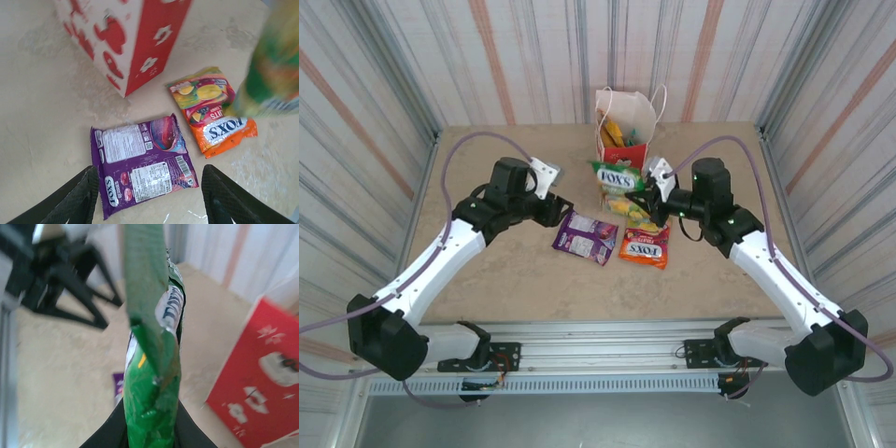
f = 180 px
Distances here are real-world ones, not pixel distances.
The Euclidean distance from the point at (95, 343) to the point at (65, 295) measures 0.286 m.
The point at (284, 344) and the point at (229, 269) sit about 0.532 m from each other.
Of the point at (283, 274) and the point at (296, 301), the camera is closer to the point at (296, 301).
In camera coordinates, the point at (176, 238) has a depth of 0.788 m.
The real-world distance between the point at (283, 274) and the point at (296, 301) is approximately 0.266 m.
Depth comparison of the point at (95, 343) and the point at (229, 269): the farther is the point at (229, 269).
